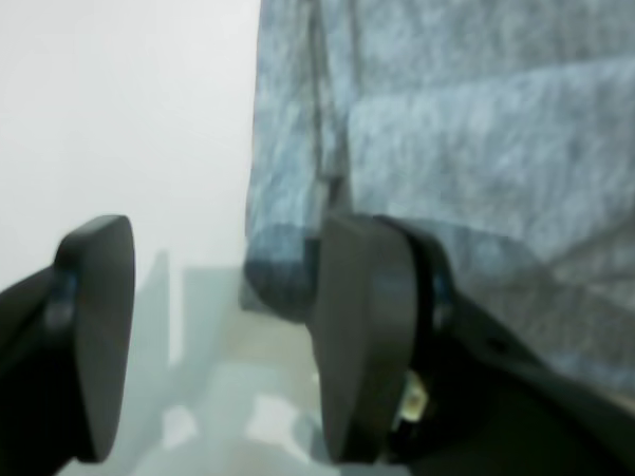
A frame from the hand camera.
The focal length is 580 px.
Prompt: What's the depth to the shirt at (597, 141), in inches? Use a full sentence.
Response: Along the camera's viewing axis, the shirt at (597, 141) is 5.7 in out.

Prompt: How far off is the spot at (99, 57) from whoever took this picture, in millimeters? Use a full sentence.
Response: The z-distance from the camera to the spot at (99, 57) is 170 mm.

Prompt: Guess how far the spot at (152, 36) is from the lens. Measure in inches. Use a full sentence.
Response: The distance between the lens and the spot at (152, 36) is 6.5 in.

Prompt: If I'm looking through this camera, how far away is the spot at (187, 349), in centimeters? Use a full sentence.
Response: Along the camera's viewing axis, the spot at (187, 349) is 18.5 cm out.

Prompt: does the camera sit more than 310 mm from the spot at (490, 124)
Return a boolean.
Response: false

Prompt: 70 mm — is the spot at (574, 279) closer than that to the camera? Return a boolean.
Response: false

